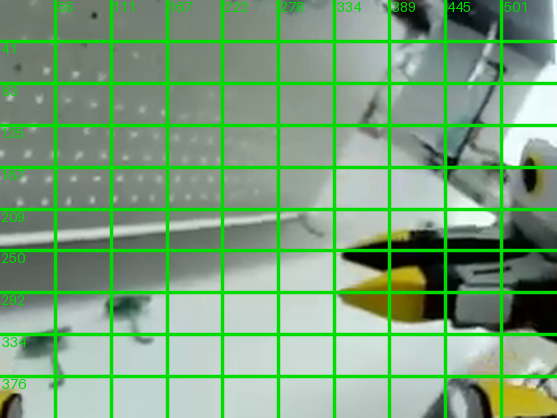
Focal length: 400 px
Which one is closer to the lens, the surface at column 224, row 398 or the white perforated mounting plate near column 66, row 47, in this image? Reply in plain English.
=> Between the surface at column 224, row 398 and the white perforated mounting plate near column 66, row 47, the one closer to the camera is the white perforated mounting plate near column 66, row 47.
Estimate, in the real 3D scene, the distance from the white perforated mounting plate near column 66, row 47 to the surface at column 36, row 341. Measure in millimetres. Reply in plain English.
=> Going straight from the white perforated mounting plate near column 66, row 47 to the surface at column 36, row 341 covers 234 mm.
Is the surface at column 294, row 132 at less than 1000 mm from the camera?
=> yep
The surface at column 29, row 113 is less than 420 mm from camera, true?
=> yep
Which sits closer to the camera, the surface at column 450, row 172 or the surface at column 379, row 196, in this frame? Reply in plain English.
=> Of the surface at column 450, row 172 and the surface at column 379, row 196, the lower depth value goes to the surface at column 379, row 196.
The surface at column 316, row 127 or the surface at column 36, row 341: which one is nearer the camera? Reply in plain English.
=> For the surface at column 316, row 127 versus the surface at column 36, row 341, closer to the camera is the surface at column 36, row 341.
